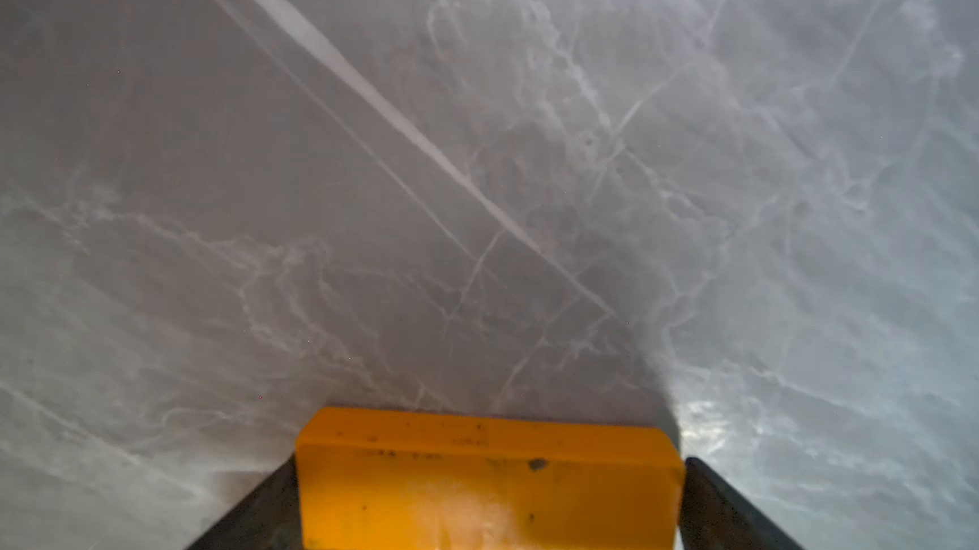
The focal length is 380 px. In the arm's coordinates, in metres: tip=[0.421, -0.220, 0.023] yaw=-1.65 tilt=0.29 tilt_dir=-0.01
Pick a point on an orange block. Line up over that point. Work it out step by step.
Orange block: at (487, 497)
Where the gripper would land: (495, 480)
Offset right in the image ≈ -0.001 m
Offset up in the image ≈ 0.004 m
Image right, in the arm's axes = (cos(yaw), sin(yaw)) = (cos(-1.65), sin(-1.65)) = (-0.079, -0.997)
Image up, in the arm's axes = (-sin(yaw), cos(yaw)) = (0.997, -0.079)
Move = offset right · image right + offset up · image up = -0.001 · (-0.079, -0.997) + 0.004 · (0.997, -0.079) = (0.004, 0.001) m
Target = tip + move = (0.421, -0.220) + (0.004, 0.001) = (0.425, -0.219) m
Length of the move = √(0.004² + 0.001²) = 0.004 m
Lined up to begin with (within 0.02 m)? 0.004 < 0.02, so yes
